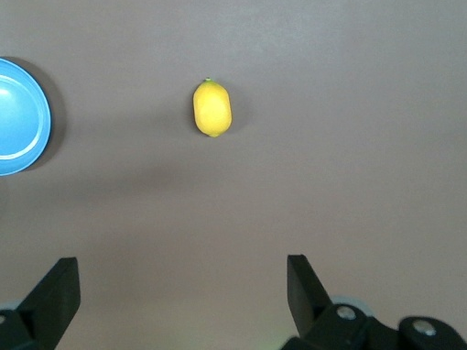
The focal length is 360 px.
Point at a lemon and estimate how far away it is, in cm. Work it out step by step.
Position in the image: (211, 107)
Edges: (207, 78), (216, 136)
Apparent span = sqrt((216 - 207)^2 + (136 - 78)^2) = 59 px
Actual span ≈ 9.3 cm
Distance from the camera = focal length * actual span / apparent span = 360 * 9.3 / 59 = 56.7 cm
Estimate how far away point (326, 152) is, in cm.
60.7
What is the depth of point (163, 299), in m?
0.66
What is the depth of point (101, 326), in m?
0.67
